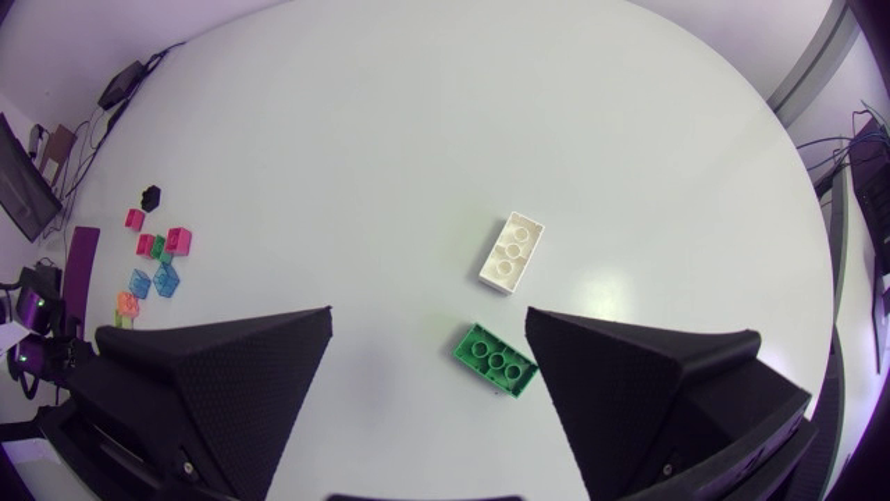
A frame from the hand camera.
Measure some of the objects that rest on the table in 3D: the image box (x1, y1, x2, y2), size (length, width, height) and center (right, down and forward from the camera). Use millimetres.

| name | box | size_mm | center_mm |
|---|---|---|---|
| white toy brick | [478, 212, 544, 294] | [66, 33, 24] | [56, 4, 265] |

